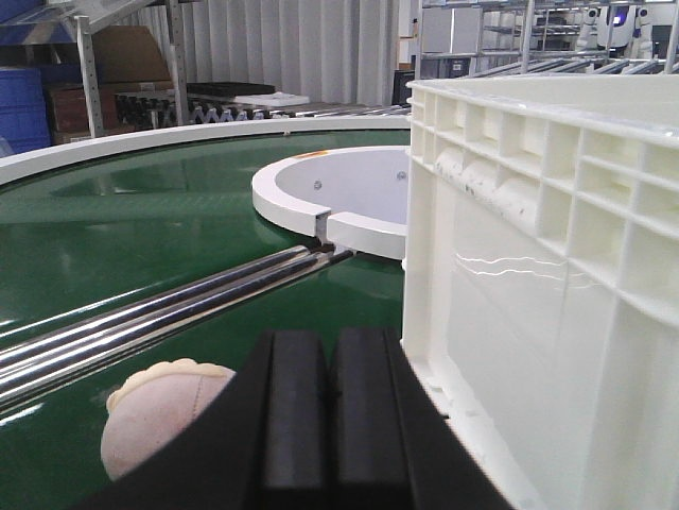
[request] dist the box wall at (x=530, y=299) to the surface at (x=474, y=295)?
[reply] 7.0 cm
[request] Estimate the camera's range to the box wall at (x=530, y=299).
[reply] 24.7 cm
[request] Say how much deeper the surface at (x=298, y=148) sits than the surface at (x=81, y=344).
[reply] 88.8 cm
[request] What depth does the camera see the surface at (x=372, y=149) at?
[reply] 112.5 cm
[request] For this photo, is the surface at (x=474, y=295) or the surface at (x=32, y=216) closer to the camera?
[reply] the surface at (x=474, y=295)
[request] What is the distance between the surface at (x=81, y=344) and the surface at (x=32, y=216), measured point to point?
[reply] 45.7 cm
